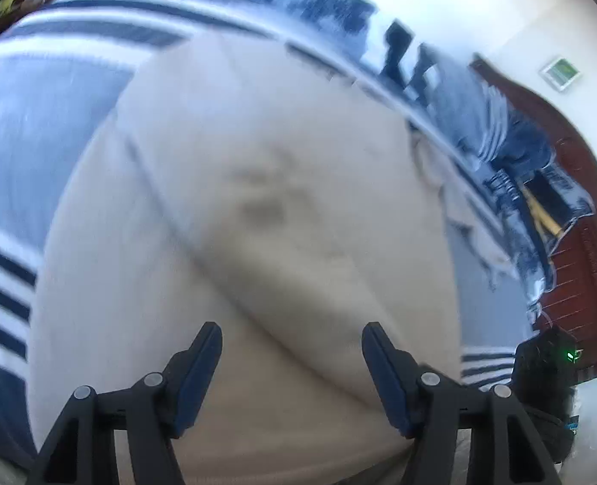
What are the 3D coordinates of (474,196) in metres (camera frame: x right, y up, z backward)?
(0.504, 0.139, -0.626)

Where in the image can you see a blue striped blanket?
(19, 141)

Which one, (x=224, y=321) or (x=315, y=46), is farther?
(x=315, y=46)

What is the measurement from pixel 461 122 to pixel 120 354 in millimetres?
988

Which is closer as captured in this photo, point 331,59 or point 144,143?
point 144,143

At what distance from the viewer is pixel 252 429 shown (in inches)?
4.98

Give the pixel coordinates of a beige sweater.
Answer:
(297,227)

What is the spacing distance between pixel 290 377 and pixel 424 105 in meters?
0.937

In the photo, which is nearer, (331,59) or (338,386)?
(338,386)

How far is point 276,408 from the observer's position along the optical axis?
141 mm

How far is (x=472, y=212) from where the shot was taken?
1.658 ft

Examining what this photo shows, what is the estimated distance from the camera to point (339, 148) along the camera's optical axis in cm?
29.8

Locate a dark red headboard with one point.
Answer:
(587, 248)

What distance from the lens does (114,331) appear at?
11.4cm

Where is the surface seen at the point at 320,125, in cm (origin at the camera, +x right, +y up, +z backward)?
(2.7, 14.4, -30.1)

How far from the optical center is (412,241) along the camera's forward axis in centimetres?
29.5

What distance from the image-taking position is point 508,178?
75.1cm

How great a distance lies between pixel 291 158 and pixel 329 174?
1.73 inches

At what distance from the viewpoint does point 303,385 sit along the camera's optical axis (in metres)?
0.158

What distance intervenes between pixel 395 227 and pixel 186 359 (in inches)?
10.36
